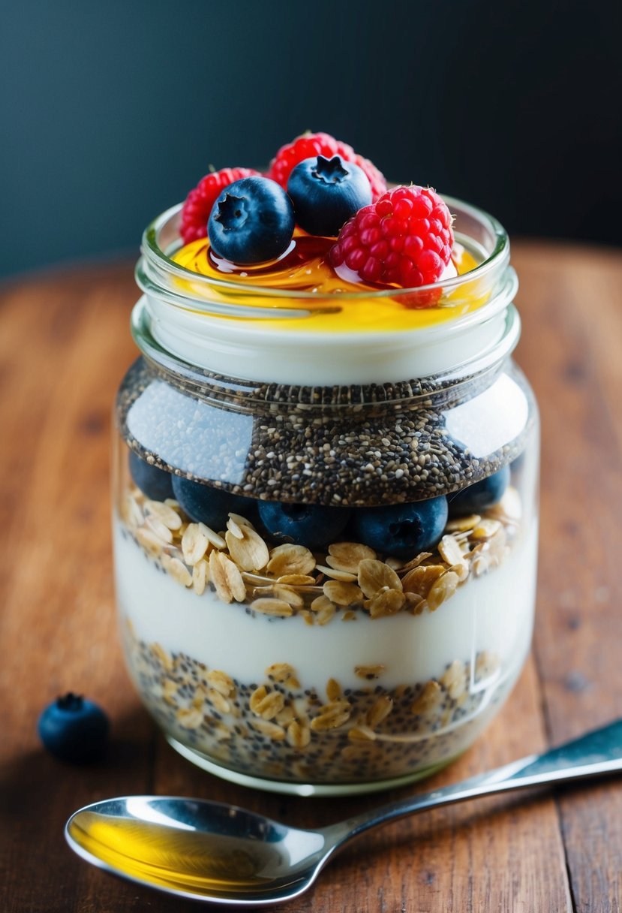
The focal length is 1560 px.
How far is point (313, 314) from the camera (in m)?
0.265
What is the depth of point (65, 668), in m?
0.334
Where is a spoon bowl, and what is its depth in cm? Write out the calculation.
Location: (198, 848)
Endpoints: (67, 827), (320, 866)
Size in the image = sqrt((320 - 67)^2 + (866 - 827)^2) = 256 px
True size: about 4.5 cm
Distance = focal length * true size / size in the image = 1560 * 4.5 / 256 = 27.4 cm
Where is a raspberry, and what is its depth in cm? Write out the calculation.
Location: (398, 238)
Endpoints: (330, 260), (451, 222)
Size in the image = sqrt((451 - 330)^2 + (260 - 222)^2) = 127 px
True size: about 2.2 cm
Distance = focal length * true size / size in the image = 1560 * 2.2 / 127 = 27.0 cm
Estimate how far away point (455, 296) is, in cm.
27.4
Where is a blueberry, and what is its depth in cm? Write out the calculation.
Location: (401, 527)
Endpoints: (354, 532), (446, 520)
Size in the image = sqrt((446 - 354)^2 + (532 - 520)^2) = 93 px
True size: about 1.6 cm
Distance = focal length * true size / size in the image = 1560 * 1.6 / 93 = 26.8 cm
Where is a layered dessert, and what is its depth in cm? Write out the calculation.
Location: (324, 481)
Endpoints: (320, 134), (329, 787)
Size in the image = sqrt((329 - 320)^2 + (787 - 134)^2) = 653 px
True size: about 11.5 cm
Distance = focal length * true size / size in the image = 1560 * 11.5 / 653 = 27.5 cm
